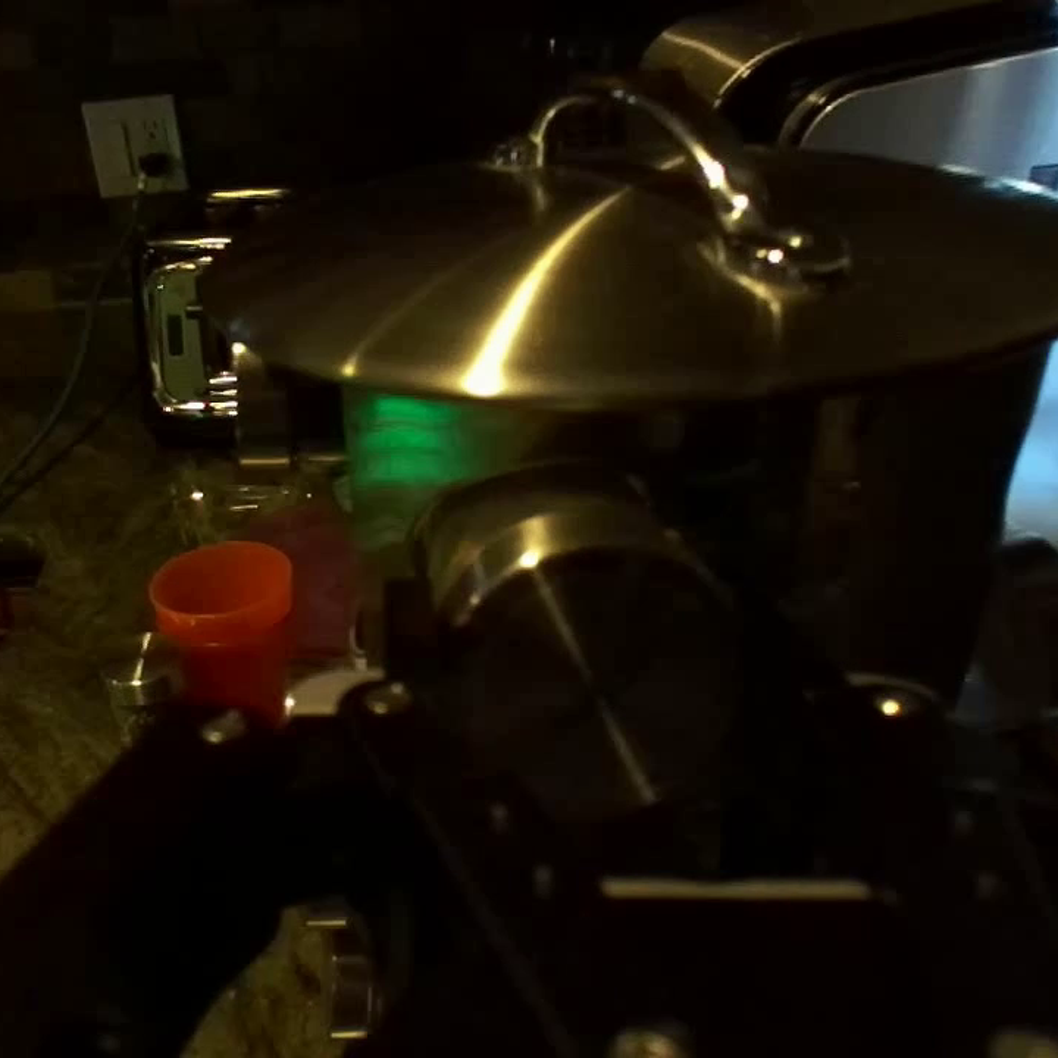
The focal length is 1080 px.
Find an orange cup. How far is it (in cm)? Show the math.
Pixel: (221, 589)
Opposite edges: (157, 628), (288, 634)
Span in the image = √((288 - 157)² + (634 - 628)²) = 131 px
Actual span ≈ 6.8 cm
Depth = focal length · actual span / span in the image = 1080 · 6.8 / 131 = 56.1 cm
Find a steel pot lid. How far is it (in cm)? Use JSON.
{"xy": [592, 313], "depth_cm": 16.9}
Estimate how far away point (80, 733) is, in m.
0.64
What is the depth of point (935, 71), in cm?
39.0
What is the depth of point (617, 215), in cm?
19.5
